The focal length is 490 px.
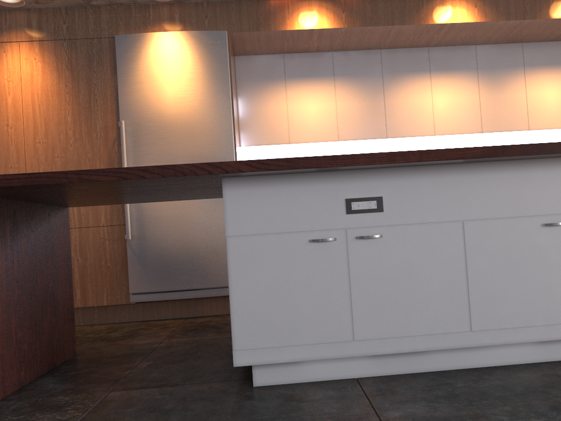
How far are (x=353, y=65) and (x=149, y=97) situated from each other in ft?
6.58

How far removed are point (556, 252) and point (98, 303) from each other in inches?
137

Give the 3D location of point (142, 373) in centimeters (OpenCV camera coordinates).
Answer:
(-80, 77, 245)

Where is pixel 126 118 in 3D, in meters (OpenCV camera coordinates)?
(-1.48, -0.87, 4.10)

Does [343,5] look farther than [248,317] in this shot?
Yes

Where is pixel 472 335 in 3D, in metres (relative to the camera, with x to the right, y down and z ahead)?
(0.75, 0.50, 2.11)

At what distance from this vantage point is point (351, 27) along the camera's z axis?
168 inches

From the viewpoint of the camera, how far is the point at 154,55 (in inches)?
162

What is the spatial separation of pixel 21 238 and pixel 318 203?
1.53m

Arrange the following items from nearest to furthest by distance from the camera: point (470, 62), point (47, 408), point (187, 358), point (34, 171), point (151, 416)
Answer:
point (151, 416) → point (47, 408) → point (187, 358) → point (34, 171) → point (470, 62)

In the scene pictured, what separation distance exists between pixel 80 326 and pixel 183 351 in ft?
5.46

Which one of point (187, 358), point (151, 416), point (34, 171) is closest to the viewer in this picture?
point (151, 416)

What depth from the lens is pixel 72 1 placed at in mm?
4058

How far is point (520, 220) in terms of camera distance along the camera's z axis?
7.02ft

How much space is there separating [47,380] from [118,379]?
39 cm

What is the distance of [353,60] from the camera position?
15.8ft

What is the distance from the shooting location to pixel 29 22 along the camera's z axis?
4120 mm

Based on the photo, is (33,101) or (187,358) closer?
(187,358)

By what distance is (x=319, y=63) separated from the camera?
4.81 m

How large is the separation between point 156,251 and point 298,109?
1.93 meters

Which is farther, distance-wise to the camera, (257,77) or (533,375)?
(257,77)

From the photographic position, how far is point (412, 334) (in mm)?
2095

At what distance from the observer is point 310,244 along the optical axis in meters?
2.08
